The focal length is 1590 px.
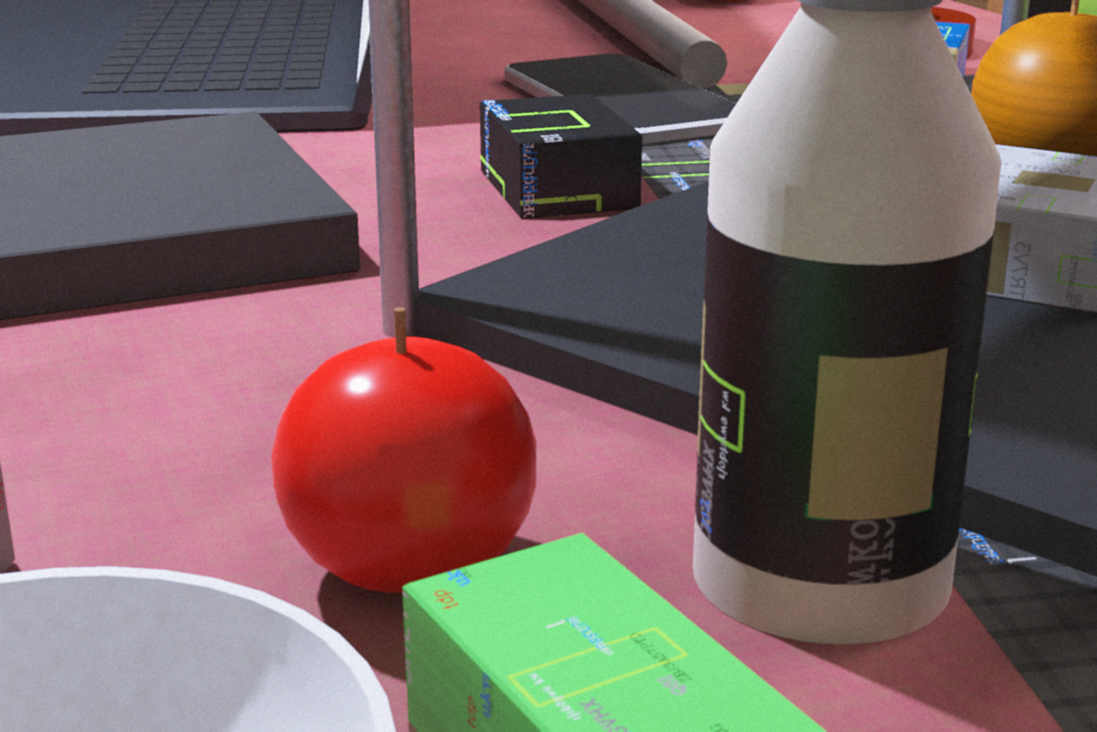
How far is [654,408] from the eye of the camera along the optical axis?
17.73 inches

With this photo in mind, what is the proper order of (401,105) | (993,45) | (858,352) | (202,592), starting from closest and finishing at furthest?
1. (202,592)
2. (858,352)
3. (401,105)
4. (993,45)

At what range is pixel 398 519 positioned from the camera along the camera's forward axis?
0.337m

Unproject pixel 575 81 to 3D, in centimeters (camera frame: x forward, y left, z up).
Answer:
(79.2, -1.3, 14.1)

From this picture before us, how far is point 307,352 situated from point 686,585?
17.5 cm

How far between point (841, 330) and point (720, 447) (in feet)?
0.141

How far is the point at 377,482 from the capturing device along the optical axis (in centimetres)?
33.5

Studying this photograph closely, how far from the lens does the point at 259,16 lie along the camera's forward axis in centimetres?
92.0

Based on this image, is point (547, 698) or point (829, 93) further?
point (829, 93)

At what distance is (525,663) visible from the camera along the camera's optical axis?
10.35 inches

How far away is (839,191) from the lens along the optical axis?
0.307 metres

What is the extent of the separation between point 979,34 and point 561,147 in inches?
16.73

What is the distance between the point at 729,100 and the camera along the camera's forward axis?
0.757m

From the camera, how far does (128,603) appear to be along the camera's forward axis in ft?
0.972

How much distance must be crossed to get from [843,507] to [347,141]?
0.439 metres

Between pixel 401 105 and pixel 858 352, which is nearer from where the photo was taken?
pixel 858 352

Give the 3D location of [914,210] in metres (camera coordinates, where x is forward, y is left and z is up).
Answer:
(0.308, -0.071, 0.030)
